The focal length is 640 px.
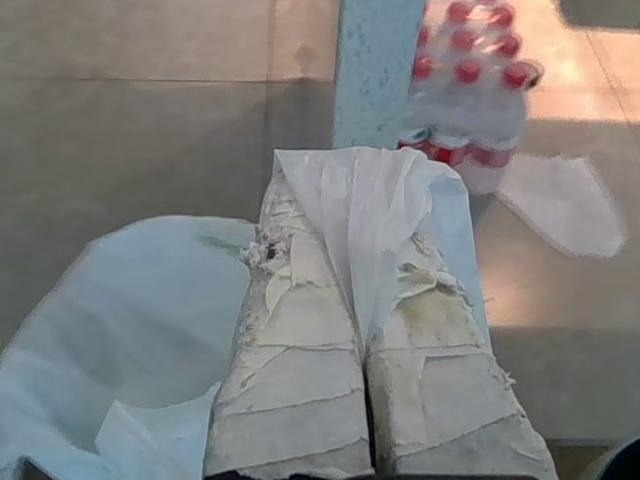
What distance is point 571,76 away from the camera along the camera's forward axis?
3.890ft

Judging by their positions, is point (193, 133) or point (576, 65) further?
point (576, 65)

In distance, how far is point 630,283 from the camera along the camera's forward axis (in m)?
0.920

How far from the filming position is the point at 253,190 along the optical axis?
3.189ft

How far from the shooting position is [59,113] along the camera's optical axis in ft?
3.406

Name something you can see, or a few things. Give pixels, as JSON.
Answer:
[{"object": "trash bag", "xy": [125, 327]}]

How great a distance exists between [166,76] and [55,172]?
27.2 centimetres

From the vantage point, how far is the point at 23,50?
1.130 meters

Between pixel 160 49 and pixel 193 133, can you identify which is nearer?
pixel 193 133

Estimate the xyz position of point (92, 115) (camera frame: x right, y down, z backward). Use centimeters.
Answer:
(-38.3, -20.9, -103.9)

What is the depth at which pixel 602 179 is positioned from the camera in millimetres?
1036

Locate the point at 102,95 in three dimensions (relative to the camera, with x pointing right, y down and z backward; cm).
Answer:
(-37.6, -24.8, -106.8)

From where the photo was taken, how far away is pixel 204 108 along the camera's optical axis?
1065 mm

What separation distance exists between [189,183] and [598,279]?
23.83 inches

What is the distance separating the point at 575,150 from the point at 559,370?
1.340 feet

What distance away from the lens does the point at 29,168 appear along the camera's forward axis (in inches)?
37.83

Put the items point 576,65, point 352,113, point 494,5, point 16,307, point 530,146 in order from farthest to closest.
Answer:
point 576,65 → point 530,146 → point 494,5 → point 16,307 → point 352,113

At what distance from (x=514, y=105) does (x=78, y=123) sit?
0.678 meters
